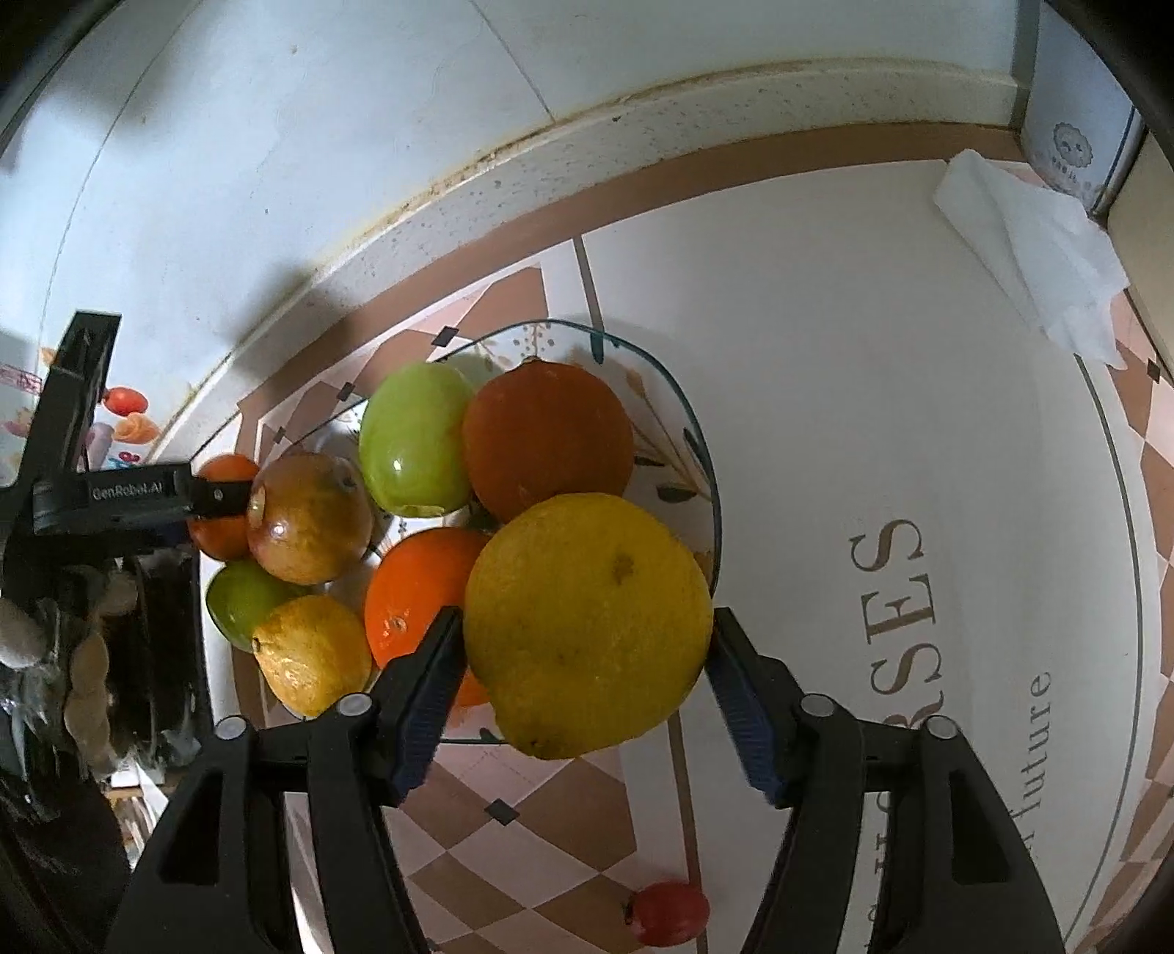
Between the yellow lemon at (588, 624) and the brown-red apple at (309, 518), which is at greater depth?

The more distant is the brown-red apple.

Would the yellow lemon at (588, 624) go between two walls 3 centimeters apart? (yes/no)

no

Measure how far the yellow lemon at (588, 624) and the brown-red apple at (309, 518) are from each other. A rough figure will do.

Estimated: 15 centimeters.

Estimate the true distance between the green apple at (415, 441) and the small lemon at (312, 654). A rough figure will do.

Around 10 centimeters.

